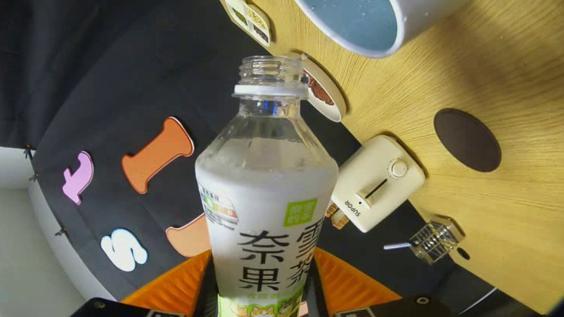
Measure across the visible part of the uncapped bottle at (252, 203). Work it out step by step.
Real size ≈ 5.1 cm
Endpoints: (204, 211), (333, 191)
Size in pixels = √((333 − 204)² + (211 − 191)²) = 131 px
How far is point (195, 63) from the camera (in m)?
0.807
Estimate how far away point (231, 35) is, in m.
0.786
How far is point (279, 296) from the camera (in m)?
0.105
